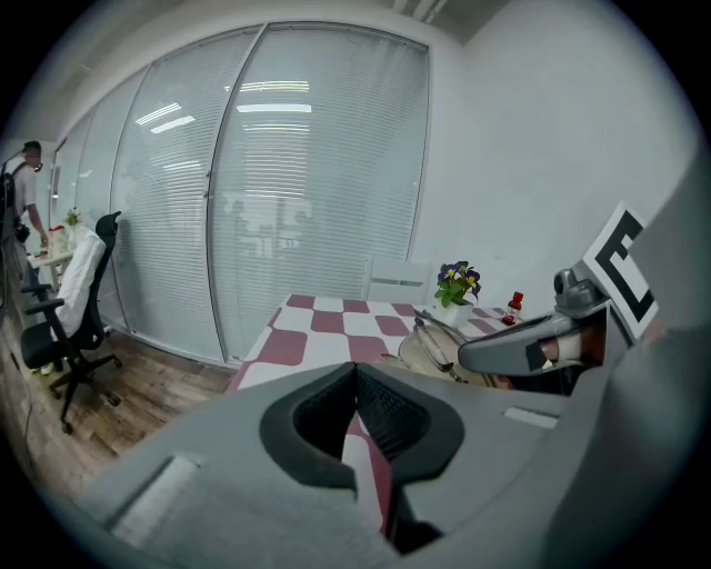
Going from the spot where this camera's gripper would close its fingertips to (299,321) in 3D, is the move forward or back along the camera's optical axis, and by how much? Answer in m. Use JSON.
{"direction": "forward", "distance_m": 0.197}

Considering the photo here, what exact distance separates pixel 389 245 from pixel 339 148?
52.8cm

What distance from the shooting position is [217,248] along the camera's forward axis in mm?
716

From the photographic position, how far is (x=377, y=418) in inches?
3.09

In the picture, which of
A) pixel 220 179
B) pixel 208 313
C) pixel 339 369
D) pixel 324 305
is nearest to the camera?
pixel 339 369

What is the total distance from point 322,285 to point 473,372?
77.7cm

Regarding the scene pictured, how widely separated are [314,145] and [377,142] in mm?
295

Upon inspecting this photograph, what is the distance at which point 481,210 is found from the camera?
2.179 feet

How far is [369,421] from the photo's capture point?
0.278ft

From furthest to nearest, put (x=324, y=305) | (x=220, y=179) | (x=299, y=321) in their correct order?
1. (x=220, y=179)
2. (x=324, y=305)
3. (x=299, y=321)

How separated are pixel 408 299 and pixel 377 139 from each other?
830mm

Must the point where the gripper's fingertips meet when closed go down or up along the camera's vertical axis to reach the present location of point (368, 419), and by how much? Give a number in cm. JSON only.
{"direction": "down", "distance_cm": 3.0}

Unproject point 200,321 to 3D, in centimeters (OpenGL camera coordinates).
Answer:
(-94.3, -23.6, -80.2)

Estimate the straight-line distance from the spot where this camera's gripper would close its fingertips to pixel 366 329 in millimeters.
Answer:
209

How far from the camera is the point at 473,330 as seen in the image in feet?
1.162

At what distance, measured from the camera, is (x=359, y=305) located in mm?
422

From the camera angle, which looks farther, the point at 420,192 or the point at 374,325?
the point at 420,192

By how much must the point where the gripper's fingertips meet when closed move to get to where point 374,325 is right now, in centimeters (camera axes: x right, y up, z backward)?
(3.4, -3.3, -22.8)

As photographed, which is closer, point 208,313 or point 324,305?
point 324,305

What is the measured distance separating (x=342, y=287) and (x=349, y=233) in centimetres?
27.2

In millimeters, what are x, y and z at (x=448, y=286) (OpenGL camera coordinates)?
(198, -6, -328)

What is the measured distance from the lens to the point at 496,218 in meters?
0.585

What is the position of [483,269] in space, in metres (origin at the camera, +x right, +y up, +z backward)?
(0.591, 0.063, -0.657)

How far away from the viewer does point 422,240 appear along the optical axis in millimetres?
825

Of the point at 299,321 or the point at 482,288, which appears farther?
the point at 482,288

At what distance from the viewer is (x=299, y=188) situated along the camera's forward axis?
0.692 m

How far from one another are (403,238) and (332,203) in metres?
0.390
